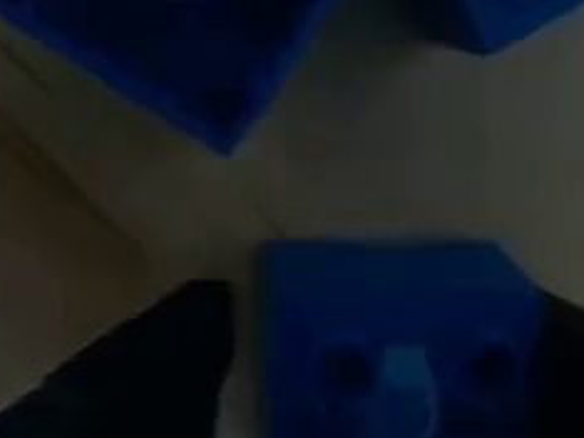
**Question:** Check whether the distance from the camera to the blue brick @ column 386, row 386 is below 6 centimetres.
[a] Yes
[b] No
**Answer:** [b] No

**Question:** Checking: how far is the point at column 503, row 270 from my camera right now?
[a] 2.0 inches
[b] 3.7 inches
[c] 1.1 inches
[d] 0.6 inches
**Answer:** [b] 3.7 inches

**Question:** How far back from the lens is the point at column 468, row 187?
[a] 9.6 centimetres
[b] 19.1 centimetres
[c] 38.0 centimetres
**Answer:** [a] 9.6 centimetres

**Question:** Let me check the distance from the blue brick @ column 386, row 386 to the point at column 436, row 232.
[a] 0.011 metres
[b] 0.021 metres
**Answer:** [b] 0.021 metres

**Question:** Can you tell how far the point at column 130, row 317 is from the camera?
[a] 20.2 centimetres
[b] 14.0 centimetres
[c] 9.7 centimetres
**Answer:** [c] 9.7 centimetres

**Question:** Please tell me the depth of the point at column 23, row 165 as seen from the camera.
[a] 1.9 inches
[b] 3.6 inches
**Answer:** [b] 3.6 inches

